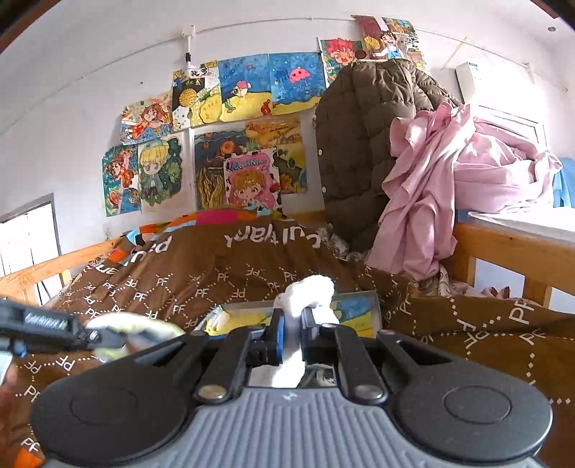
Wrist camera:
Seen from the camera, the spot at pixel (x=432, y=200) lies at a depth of 449 millimeters.
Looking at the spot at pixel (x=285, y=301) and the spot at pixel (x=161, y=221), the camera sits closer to the spot at pixel (x=285, y=301).
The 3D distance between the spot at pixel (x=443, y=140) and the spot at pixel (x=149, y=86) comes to 1422 millimeters.
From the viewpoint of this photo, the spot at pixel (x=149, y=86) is 1095 millimeters away.
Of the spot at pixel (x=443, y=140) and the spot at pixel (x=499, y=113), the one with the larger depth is the spot at pixel (x=499, y=113).
